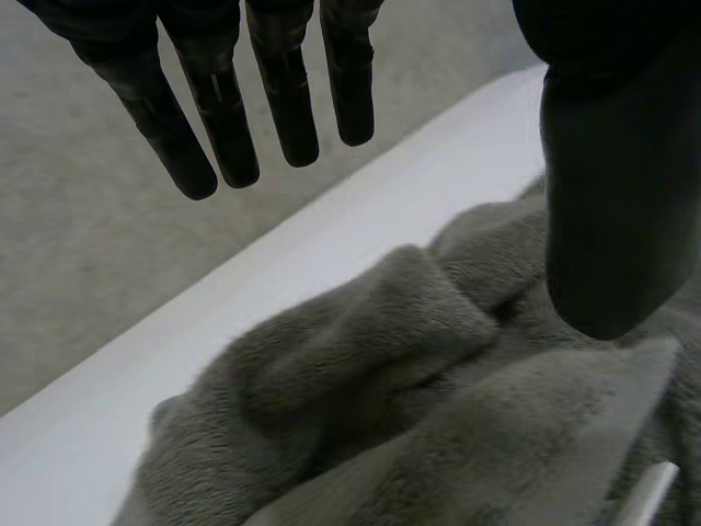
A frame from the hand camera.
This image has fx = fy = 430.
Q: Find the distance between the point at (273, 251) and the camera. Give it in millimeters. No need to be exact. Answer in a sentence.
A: Along the camera's viewing axis, the point at (273, 251) is 601 mm out.
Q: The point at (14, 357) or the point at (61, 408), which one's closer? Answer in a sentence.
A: Of the point at (61, 408) and the point at (14, 357), nearest the camera position is the point at (61, 408).
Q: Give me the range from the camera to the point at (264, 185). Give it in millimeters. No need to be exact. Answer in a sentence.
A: The point at (264, 185) has a depth from the camera of 700 mm.
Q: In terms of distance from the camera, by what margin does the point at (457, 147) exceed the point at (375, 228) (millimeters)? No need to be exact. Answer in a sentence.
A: The extra depth of the point at (457, 147) over the point at (375, 228) is 133 mm.
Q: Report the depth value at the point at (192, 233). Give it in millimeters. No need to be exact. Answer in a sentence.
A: The image puts the point at (192, 233) at a depth of 649 mm.
